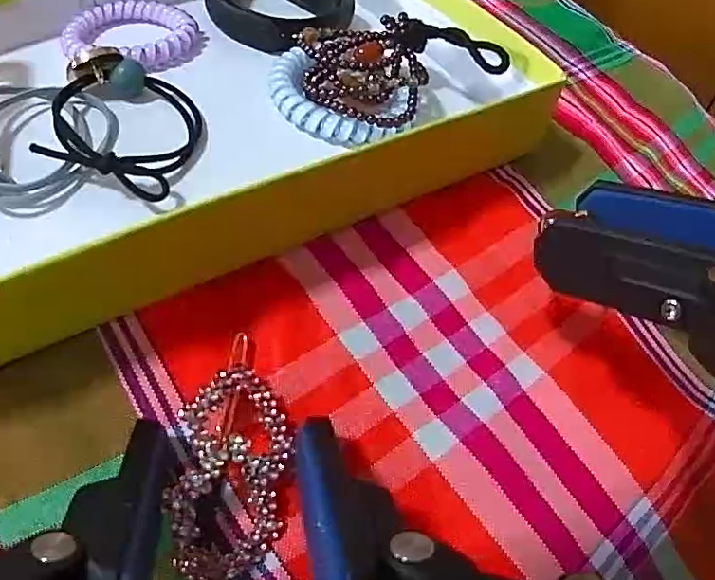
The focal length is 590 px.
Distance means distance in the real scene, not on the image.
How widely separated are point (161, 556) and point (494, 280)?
0.12 m

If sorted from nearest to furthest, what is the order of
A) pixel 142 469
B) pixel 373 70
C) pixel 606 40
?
pixel 142 469
pixel 373 70
pixel 606 40

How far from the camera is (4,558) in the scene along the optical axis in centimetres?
6.5

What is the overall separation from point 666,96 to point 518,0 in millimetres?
94

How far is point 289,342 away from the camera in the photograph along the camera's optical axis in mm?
142

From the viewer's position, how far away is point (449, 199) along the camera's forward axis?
0.597ft

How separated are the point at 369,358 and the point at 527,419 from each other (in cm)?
4.4

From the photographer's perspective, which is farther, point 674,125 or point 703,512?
point 674,125

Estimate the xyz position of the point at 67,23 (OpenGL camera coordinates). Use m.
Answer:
(-0.113, 0.110, -0.198)

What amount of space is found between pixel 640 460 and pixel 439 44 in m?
0.17

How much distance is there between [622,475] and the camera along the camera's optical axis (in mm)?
137

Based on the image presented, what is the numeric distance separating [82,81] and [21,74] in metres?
0.04

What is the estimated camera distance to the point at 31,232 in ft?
0.46

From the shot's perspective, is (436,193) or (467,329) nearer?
(467,329)

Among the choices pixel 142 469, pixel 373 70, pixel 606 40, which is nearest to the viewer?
pixel 142 469

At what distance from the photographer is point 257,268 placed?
15.2 centimetres

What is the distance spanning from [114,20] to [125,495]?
0.20 m

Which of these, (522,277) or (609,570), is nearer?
(609,570)

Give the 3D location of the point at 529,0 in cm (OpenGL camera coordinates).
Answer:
(10.4, 15.8, -28.9)

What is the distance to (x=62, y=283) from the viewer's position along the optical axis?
10.9 centimetres

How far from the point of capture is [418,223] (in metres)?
0.17

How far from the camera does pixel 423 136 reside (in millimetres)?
148

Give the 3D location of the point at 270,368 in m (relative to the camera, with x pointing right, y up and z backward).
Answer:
(-0.020, -0.019, -0.137)
